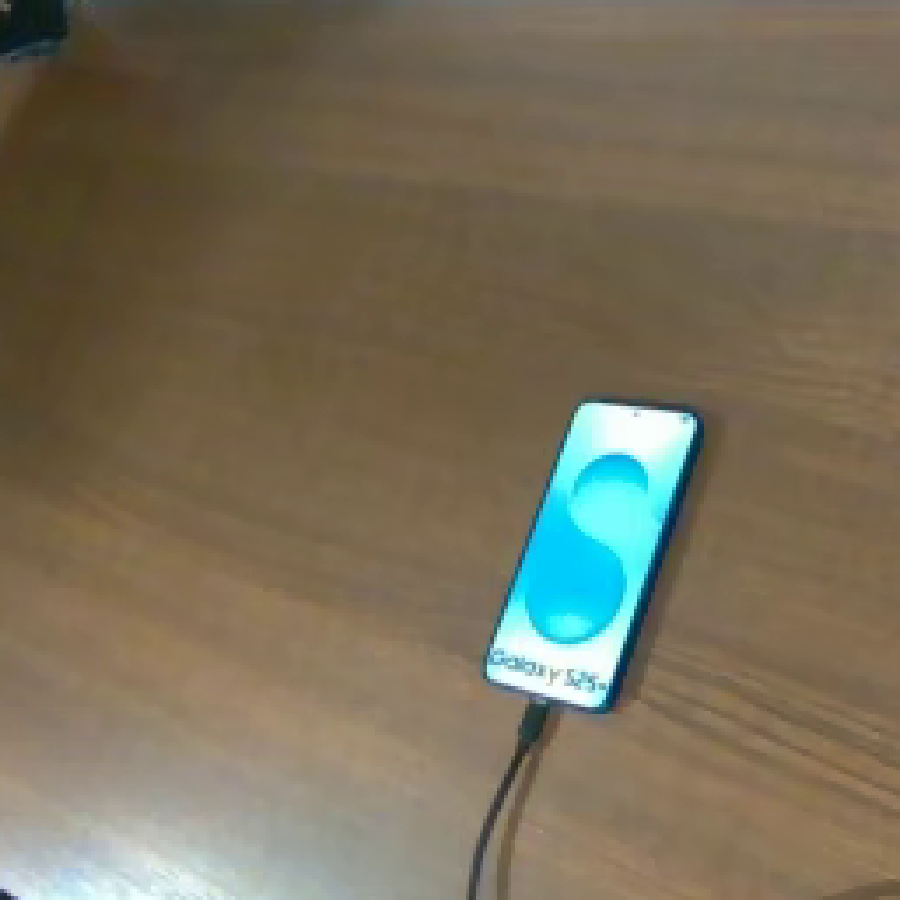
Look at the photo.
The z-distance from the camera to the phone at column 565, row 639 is 0.561m.
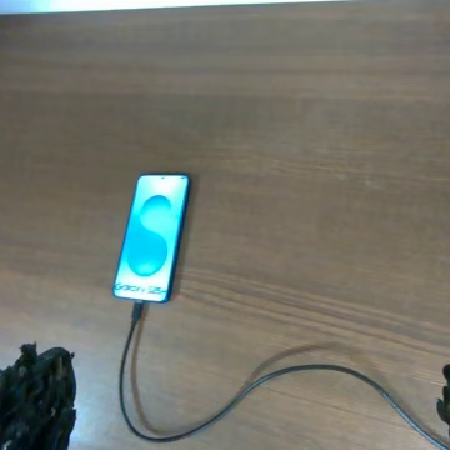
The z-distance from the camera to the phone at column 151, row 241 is 0.492m.
